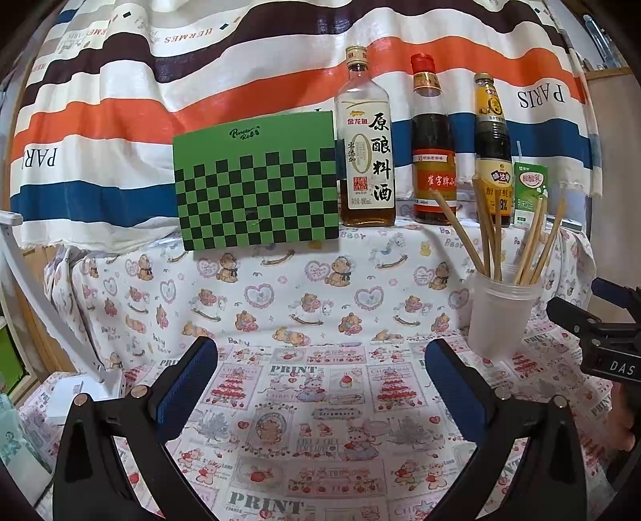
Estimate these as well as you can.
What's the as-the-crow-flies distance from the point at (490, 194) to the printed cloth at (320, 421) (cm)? 35.2 cm
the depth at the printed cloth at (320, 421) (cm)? 18.9 cm
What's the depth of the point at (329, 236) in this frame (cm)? 24.6 cm
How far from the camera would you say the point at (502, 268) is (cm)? 28.0 cm
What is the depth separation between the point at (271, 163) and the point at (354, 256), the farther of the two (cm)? 5.6 cm
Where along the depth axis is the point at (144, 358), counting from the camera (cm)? 31.6 cm
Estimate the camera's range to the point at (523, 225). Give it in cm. 29.0 cm
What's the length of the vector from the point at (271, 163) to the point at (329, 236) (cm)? 9.2 cm
